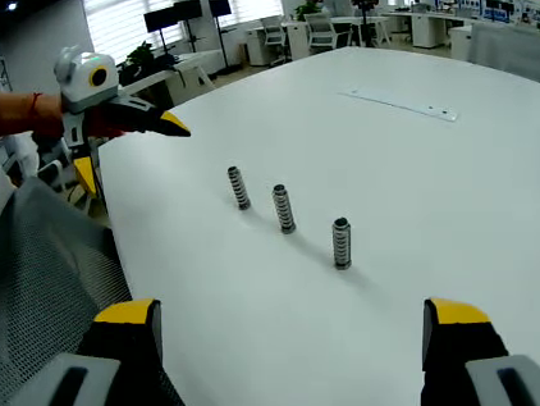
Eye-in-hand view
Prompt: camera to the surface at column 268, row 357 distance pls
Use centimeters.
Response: 19.7 cm

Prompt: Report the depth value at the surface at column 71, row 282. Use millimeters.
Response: 249 mm

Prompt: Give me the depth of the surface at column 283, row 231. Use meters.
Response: 0.303 m

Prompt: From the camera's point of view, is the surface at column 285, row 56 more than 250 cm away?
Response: yep

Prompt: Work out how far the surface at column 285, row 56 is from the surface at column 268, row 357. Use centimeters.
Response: 469.3 cm

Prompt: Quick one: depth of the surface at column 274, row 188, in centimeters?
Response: 27.3 cm

